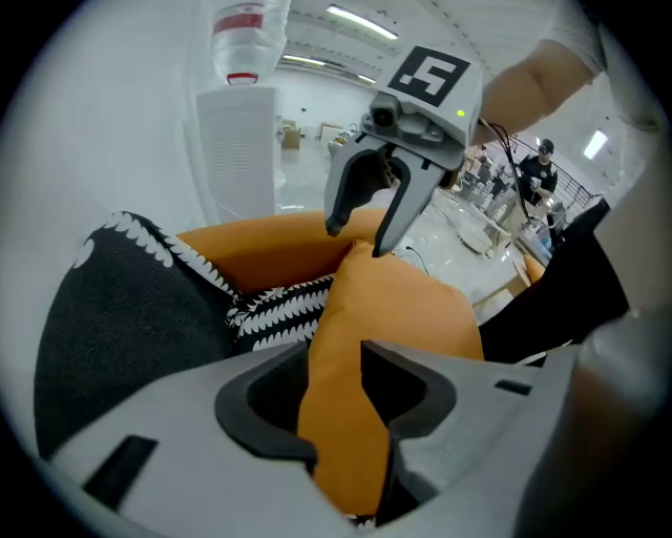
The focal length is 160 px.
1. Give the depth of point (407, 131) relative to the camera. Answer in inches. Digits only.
4.1
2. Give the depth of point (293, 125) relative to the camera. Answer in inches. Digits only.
128.8
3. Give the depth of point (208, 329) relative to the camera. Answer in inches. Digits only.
8.9
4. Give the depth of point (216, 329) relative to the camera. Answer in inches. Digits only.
9.9
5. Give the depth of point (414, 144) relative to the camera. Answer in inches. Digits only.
4.3
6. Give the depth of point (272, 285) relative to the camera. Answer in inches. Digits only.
15.2
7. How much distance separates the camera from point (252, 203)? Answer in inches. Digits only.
25.5
